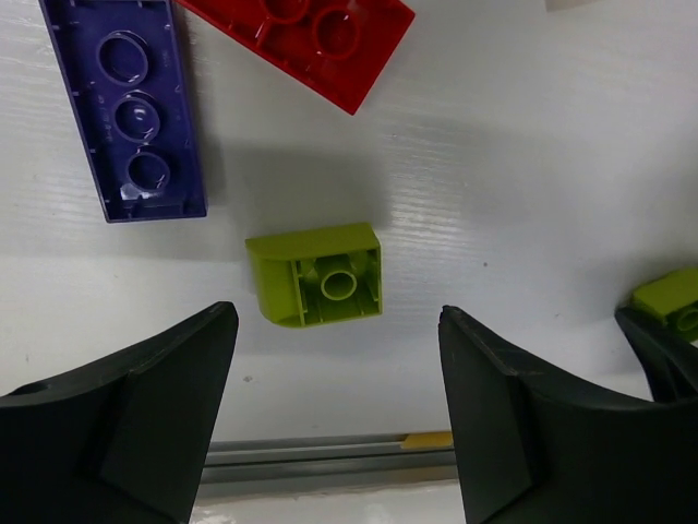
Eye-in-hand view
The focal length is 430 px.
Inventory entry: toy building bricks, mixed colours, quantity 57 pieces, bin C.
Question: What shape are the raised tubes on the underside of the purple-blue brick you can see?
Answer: They are round, hollow rings.

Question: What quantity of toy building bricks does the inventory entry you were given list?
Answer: The inventory entry lists 57 pieces.

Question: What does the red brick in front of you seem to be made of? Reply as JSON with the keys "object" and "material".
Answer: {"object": "red brick", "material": "plastic"}

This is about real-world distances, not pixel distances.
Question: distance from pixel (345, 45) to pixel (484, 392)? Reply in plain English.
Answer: The distance of pixel (345, 45) from pixel (484, 392) is about 10 cm.

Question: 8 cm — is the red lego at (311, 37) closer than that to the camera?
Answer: No

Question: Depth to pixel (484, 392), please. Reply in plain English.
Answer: Relative to the camera, pixel (484, 392) sits at a depth of 9 cm.

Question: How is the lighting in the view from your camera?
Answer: The lighting is fairly dim and uneven, with soft shadows and a brighter sheen on parts of the white surface.

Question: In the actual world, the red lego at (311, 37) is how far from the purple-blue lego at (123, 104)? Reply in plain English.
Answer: Measured in 3D, the distance from the red lego at (311, 37) to the purple-blue lego at (123, 104) is 6 cm.

